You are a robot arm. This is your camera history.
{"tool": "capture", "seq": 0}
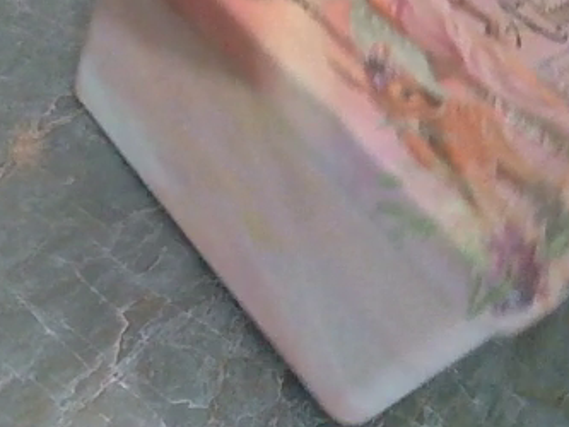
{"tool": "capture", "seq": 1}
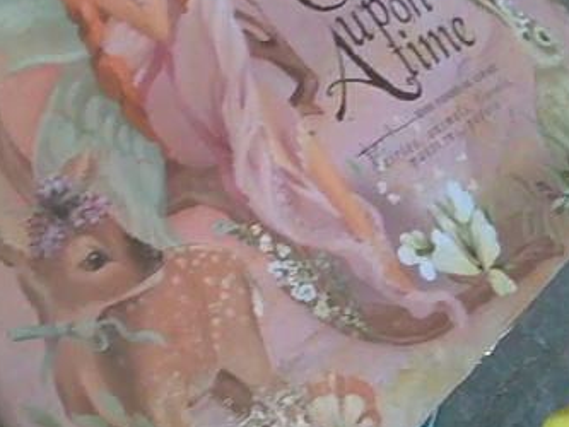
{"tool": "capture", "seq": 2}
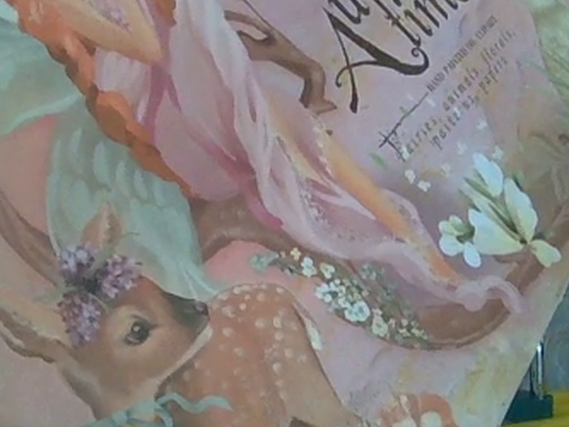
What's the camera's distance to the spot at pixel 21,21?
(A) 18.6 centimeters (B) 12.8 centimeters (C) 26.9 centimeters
(B)
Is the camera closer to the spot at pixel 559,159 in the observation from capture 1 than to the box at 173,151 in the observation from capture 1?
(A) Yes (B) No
(B)
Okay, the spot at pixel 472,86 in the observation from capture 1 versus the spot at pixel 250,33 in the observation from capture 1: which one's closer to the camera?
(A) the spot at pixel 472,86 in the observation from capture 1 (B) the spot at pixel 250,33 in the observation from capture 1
(B)
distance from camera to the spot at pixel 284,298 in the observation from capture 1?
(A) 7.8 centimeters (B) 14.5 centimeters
(B)
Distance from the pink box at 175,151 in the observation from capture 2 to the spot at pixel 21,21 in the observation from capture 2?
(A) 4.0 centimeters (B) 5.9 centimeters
(A)
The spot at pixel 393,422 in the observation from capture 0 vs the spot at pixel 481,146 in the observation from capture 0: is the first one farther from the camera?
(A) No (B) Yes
(B)
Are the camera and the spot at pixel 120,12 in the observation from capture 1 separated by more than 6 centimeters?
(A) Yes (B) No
(A)
